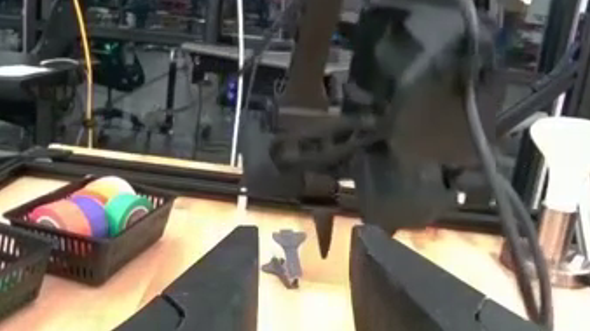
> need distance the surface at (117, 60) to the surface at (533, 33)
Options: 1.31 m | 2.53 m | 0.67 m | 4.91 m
2.53 m
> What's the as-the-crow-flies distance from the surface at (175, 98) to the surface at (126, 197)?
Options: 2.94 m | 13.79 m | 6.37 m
2.94 m
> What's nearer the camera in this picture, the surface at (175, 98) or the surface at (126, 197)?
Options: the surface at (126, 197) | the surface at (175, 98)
the surface at (126, 197)
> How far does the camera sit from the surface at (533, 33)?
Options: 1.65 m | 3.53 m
3.53 m
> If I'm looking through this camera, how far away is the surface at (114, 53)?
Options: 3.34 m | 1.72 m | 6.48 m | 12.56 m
3.34 m
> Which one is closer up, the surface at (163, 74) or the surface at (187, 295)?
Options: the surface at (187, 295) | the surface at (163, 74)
the surface at (187, 295)
